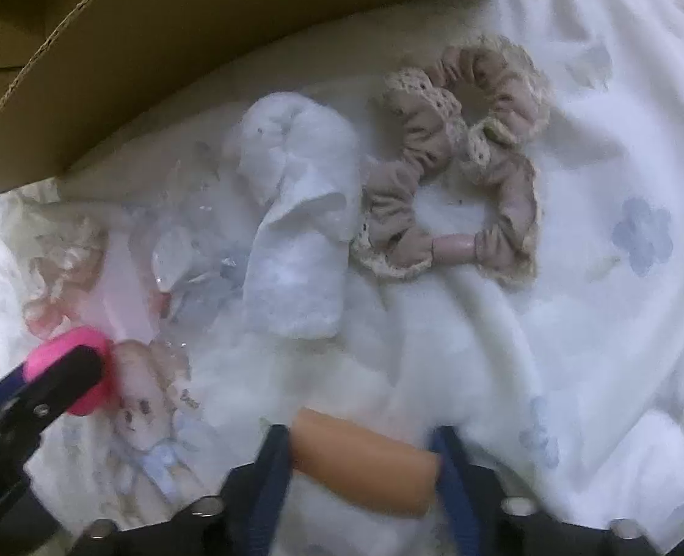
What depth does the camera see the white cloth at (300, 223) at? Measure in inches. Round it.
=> 4
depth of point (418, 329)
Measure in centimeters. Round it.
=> 11
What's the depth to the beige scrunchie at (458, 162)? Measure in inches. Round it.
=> 4
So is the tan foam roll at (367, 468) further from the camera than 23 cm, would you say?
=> no
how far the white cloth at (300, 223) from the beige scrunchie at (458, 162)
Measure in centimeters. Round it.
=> 5
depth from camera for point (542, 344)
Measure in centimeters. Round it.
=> 9
